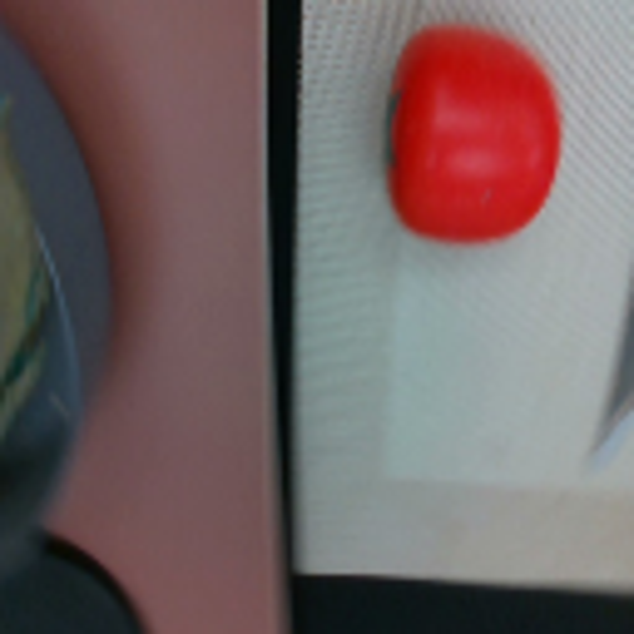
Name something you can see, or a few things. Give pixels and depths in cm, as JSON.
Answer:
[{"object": "tomato", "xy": [473, 131], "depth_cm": 18.9}]

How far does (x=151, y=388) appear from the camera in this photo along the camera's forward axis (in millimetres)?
229

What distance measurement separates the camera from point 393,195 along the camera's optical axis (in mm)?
204

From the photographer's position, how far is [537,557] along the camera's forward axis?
0.284 m

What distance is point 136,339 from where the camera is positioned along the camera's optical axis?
225 millimetres

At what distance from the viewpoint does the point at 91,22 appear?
199mm

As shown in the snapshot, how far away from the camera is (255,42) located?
0.202m

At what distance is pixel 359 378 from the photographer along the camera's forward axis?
252mm

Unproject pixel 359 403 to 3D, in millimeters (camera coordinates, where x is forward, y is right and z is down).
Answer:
(256, 18, 26)

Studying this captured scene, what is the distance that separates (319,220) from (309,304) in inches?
1.03

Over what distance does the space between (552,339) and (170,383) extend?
0.154 meters

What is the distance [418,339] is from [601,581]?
13.5 cm

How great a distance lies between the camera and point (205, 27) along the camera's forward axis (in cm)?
20.0

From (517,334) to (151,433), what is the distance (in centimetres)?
15.0

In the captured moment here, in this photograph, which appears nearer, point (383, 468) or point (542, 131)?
point (542, 131)

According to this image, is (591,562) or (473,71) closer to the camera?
(473,71)

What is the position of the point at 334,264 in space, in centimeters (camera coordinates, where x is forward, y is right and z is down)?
(23.6, 0.7, -1.7)
